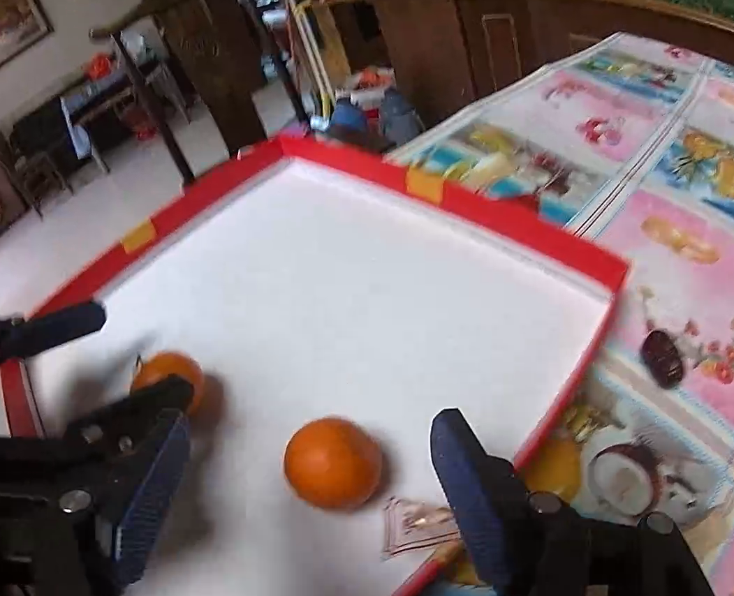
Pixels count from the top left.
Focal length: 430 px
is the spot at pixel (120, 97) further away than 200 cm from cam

Yes.

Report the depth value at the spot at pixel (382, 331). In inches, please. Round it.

Somewhere near 8 in.

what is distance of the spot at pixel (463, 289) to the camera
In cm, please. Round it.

Close to 21 cm.

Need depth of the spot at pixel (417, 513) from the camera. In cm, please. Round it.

Approximately 14 cm.

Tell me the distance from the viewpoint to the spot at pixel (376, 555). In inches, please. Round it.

Close to 5 in.

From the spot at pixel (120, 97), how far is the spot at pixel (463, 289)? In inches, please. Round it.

Close to 147 in.

